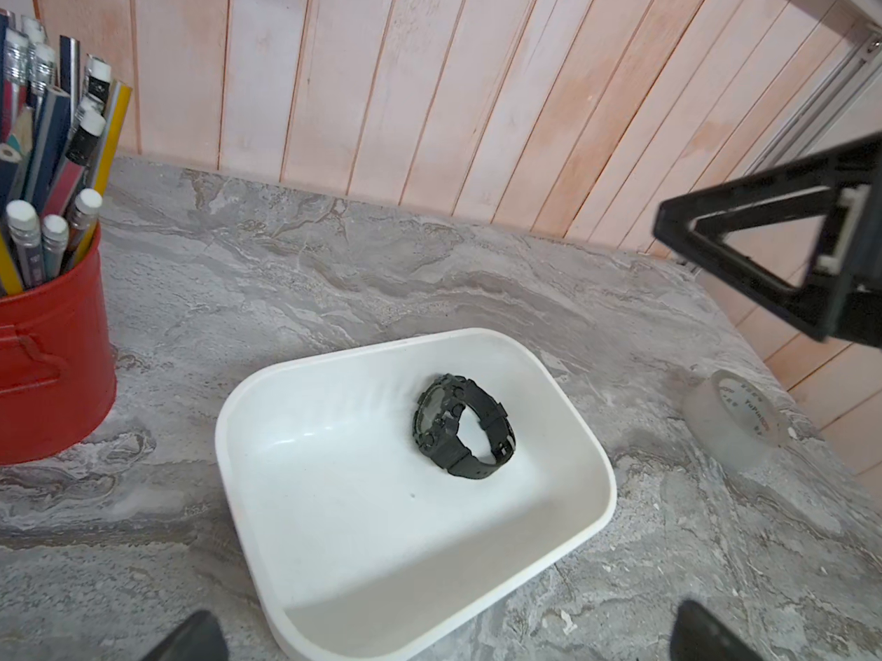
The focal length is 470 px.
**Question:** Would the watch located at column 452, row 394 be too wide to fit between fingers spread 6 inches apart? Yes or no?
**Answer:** no

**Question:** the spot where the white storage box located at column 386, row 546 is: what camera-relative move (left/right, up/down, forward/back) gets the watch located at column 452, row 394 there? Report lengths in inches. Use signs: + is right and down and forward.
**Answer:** -1.6, 3.4, -1.2

